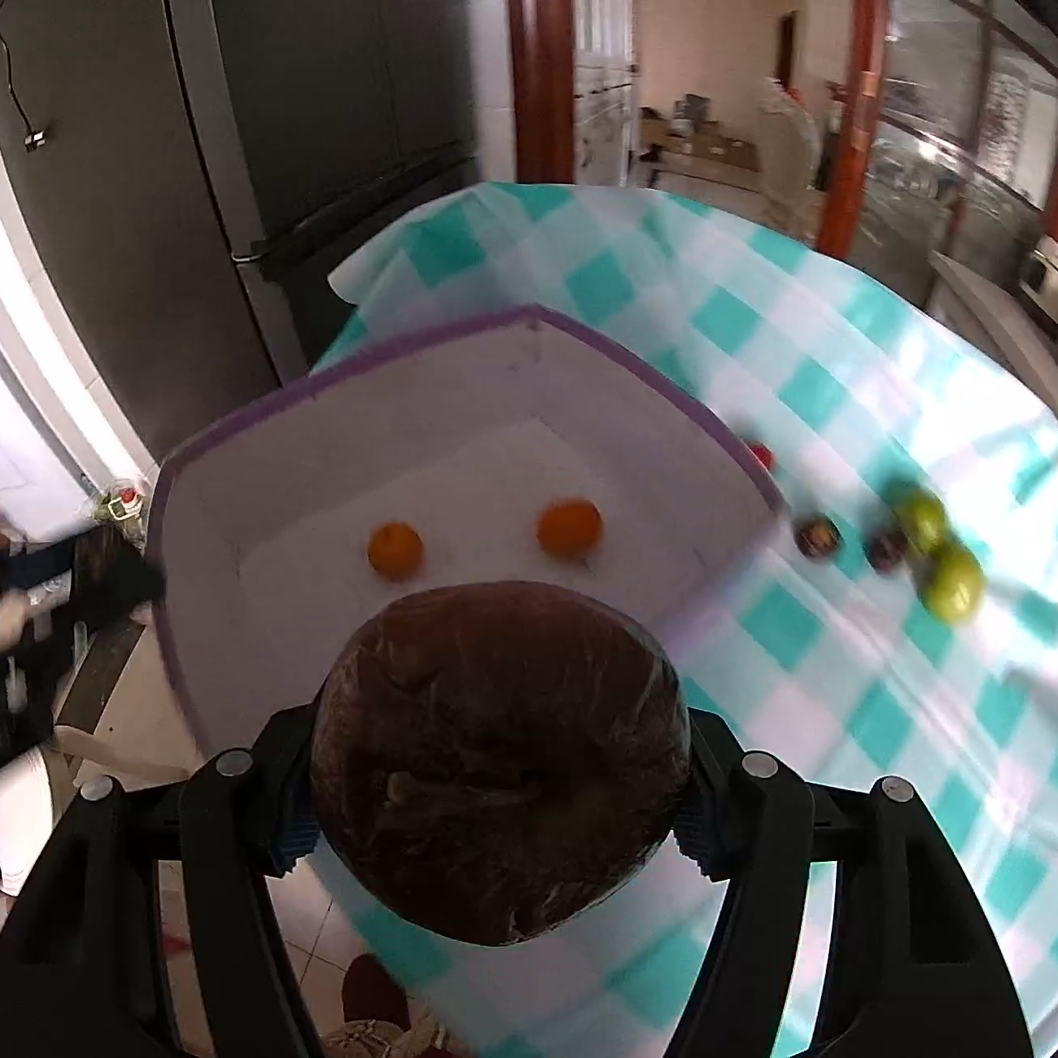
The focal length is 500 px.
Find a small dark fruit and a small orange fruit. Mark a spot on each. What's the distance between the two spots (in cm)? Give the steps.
Small dark fruit: at (816, 534), depth ≈ 33.6 cm
Small orange fruit: at (395, 548), depth ≈ 32.8 cm
Offset in the image plane ≈ 31.7 cm
Depth offset = 33.6 − 32.8 = 0.8 cm
Straight-line distance = √(offset in the image plane² + depth offset²) = √(31.7² + 0.8²) = 31.7 cm
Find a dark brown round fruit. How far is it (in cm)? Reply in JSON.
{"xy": [500, 740], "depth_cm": 6.1}
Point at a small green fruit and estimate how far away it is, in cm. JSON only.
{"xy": [920, 512], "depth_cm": 30.8}
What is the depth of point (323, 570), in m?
0.356
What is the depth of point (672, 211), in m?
0.423
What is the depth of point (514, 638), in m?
0.069
